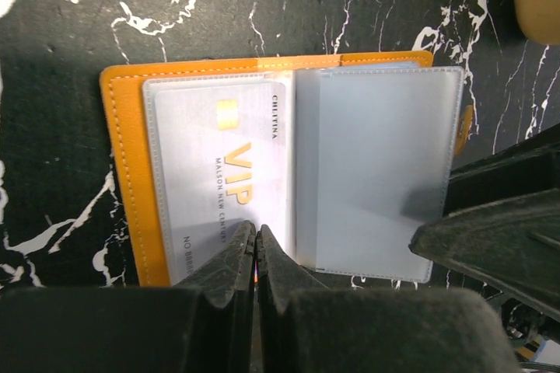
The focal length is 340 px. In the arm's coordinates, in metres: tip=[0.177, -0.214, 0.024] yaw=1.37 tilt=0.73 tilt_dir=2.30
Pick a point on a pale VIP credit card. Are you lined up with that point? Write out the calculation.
Pale VIP credit card: at (218, 139)
Where the gripper would land, going straight down: (244, 221)
Error right in the picture ≈ -0.016 m
Error up in the picture ≈ 0.042 m
Picture right, in the arm's axes = (cos(yaw), sin(yaw)) = (cos(1.37), sin(1.37)) = (0.199, 0.980)
Picture up, in the arm's axes = (-sin(yaw), cos(yaw)) = (-0.980, 0.199)
Move = error right · picture right + error up · picture up = -0.016 · (0.199, 0.980) + 0.042 · (-0.980, 0.199) = (-0.044, -0.007) m
Goal = tip + move = (0.177, -0.214) + (-0.044, -0.007) = (0.133, -0.221) m
Distance to move = √((-0.044)² + (-0.007)²) = 0.045 m
Lined up (within 0.02 m)? 0.045 ≥ 0.02, so no
